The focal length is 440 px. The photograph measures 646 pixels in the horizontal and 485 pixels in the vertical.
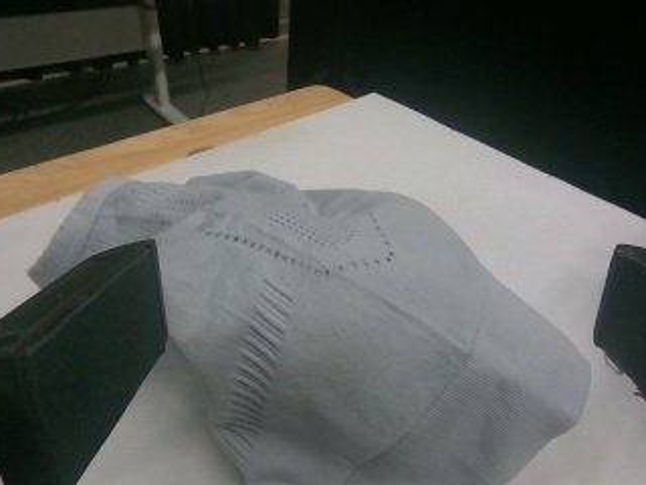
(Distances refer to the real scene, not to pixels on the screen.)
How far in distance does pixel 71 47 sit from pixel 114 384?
1784 millimetres

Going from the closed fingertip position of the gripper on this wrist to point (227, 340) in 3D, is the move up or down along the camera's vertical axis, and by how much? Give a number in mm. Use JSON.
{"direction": "down", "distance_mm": 31}

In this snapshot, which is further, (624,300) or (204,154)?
(204,154)

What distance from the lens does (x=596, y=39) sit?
0.683 m

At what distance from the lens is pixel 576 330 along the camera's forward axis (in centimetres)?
30.4

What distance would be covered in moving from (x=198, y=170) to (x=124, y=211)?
7.56 inches

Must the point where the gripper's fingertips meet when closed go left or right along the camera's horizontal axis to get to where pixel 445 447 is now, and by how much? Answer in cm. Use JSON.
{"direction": "right", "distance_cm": 3.9}

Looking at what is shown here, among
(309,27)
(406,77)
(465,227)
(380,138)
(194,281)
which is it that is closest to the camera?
(194,281)

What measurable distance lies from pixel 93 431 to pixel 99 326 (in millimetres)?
16

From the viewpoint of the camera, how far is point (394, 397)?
177 millimetres

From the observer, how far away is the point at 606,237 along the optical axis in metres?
0.389

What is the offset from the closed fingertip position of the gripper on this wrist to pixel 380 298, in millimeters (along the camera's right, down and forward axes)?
(10, 15, 65)

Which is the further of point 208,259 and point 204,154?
point 204,154

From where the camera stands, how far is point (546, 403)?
0.178 metres

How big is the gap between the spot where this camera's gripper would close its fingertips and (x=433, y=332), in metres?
0.078

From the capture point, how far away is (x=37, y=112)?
67.07 inches

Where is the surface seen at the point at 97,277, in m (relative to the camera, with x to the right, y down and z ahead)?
(-0.037, 0.006, 0.073)

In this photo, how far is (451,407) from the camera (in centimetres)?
18.0

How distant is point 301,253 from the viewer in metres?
0.185

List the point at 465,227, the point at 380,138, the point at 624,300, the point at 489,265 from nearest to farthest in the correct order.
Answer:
the point at 624,300 < the point at 489,265 < the point at 465,227 < the point at 380,138

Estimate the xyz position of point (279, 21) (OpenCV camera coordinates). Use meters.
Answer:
(-0.245, -1.258, 2.501)

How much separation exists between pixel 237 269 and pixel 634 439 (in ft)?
0.814

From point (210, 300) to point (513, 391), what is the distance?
0.129 m

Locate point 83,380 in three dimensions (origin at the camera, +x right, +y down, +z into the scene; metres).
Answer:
(-0.035, 0.020, 0.065)

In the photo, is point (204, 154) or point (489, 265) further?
point (204, 154)

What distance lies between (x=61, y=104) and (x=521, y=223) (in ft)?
6.260

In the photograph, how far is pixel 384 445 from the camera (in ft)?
0.607
